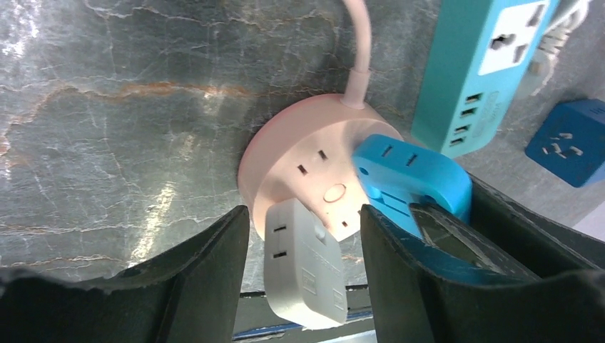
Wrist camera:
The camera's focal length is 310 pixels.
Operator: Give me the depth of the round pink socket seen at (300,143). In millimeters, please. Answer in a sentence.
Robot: Along the camera's viewing axis, the round pink socket seen at (300,143) is 147mm out.
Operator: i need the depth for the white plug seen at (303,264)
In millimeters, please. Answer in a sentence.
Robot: The distance from the camera to the white plug seen at (303,264) is 143mm.
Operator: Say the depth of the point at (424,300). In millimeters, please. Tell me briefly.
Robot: The depth of the point at (424,300) is 66mm.
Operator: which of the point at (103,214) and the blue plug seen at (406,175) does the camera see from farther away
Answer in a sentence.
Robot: In terms of distance to the camera, between the point at (103,214) and the blue plug seen at (406,175) the larger belongs to the point at (103,214).
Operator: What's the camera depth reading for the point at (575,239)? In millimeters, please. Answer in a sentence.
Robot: The distance between the lens and the point at (575,239) is 127mm.
